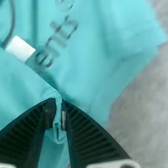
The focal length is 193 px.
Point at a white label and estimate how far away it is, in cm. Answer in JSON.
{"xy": [20, 49], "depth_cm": 12.6}
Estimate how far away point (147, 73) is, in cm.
16.2
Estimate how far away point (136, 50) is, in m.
0.135
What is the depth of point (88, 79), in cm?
13.9
